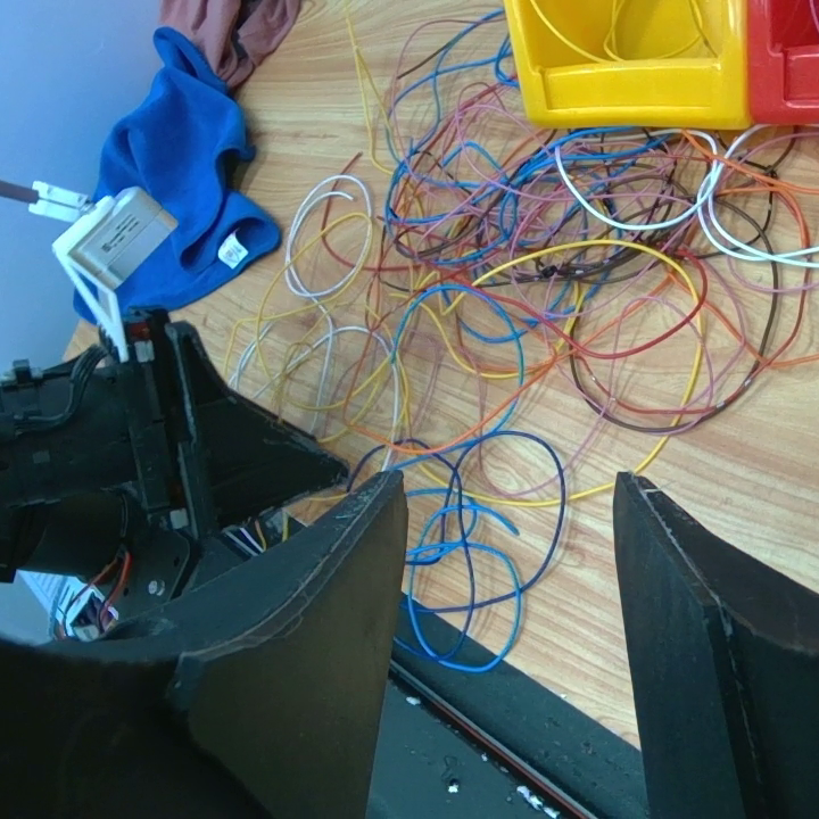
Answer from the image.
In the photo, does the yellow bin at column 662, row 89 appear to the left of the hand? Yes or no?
no
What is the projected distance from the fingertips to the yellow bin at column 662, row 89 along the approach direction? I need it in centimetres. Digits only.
23.1
